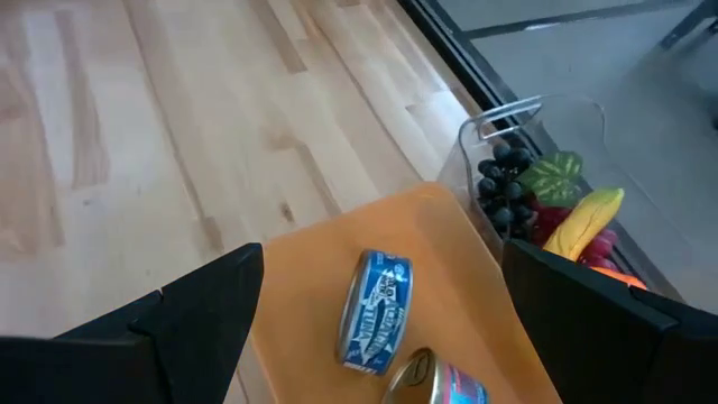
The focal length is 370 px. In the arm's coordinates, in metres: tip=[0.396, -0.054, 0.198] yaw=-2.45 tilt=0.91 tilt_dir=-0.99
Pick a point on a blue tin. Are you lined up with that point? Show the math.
Blue tin: pixel (373, 326)
Where the gripper would land if it went straight down: (341, 343)
Error right in the picture ≈ 0.018 m
Error up in the picture ≈ 0.008 m
Picture right, in the arm's axes = (cos(yaw), sin(yaw)) = (cos(-2.45), sin(-2.45)) = (-0.770, -0.638)
Picture up, in the arm's axes = (-sin(yaw), cos(yaw)) = (0.638, -0.770)
Move = error right × picture right + error up × picture up = 0.018 × (-0.770, -0.638) + 0.008 × (0.638, -0.770) = (-0.009, -0.018) m
New position = tip + move = (0.396, -0.054) + (-0.009, -0.018) = (0.387, -0.072) m
Length of the move = √((-0.009)² + (-0.018)²) = 0.02012 m
Lined up (within 0.02 m)? 0.02012 ≥ 0.02, so no
